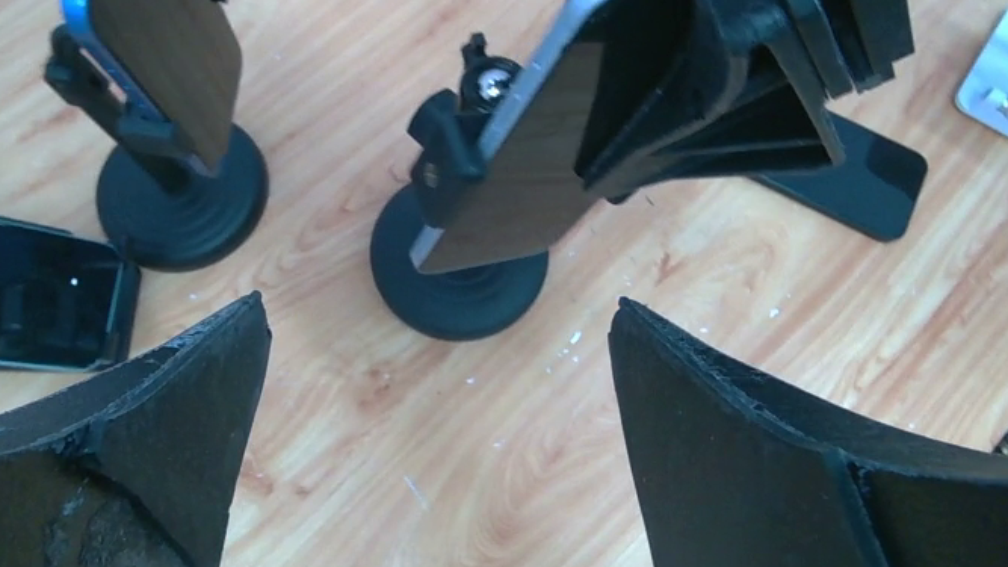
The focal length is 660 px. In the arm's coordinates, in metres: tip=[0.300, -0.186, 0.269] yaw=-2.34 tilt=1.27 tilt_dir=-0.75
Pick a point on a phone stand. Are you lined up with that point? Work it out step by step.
Phone stand: pixel (177, 212)
Where the gripper would land if it went straight down: (462, 424)
Gap right in the picture ≈ -0.183 m
Gap up in the picture ≈ 0.127 m
Picture right, in the arm's axes = (cos(yaw), sin(yaw)) = (cos(-2.34), sin(-2.34)) = (-0.696, -0.718)
Picture up, in the arm's axes = (-sin(yaw), cos(yaw)) = (0.718, -0.696)
Move = gap right · picture right + gap up · picture up = -0.183 · (-0.696, -0.718) + 0.127 · (0.718, -0.696) = (0.219, 0.043) m
New position = tip + move = (0.300, -0.186) + (0.219, 0.043) = (0.519, -0.143) m
Distance to move = √(0.219² + 0.043²) = 0.223 m
Lined up (within 0.02 m)? 0.223 ≥ 0.02, so no
